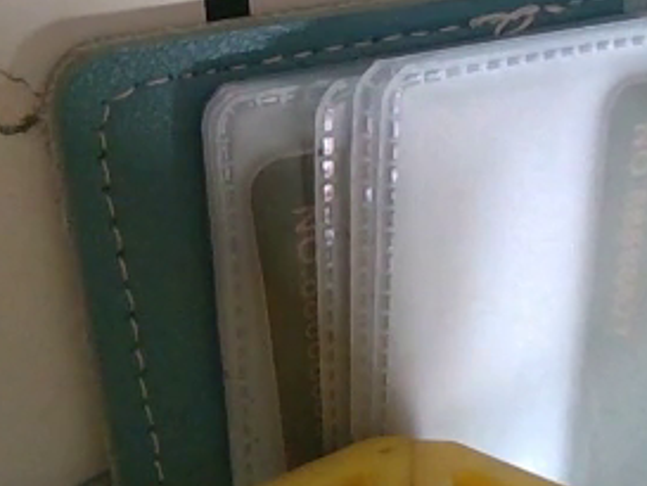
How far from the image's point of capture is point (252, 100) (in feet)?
0.25

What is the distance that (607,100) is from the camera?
87 millimetres

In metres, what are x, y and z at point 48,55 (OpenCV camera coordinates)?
(-0.021, -0.015, 0.074)

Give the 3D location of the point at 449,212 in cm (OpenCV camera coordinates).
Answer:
(1.1, -0.3, 8.4)

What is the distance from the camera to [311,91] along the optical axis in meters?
0.08

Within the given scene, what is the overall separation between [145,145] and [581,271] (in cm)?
4.6

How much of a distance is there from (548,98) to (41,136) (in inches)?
1.74

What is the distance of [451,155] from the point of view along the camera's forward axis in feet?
0.27

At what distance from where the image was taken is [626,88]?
0.288 ft

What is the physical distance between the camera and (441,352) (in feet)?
0.30

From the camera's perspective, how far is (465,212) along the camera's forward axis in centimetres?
8.5

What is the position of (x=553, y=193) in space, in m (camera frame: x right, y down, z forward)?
(0.022, -0.005, 0.089)

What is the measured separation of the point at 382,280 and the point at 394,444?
0.64 inches

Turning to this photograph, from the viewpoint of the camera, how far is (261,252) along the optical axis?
0.08 m

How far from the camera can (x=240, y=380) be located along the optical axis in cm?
8.5

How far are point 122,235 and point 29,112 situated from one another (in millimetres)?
12
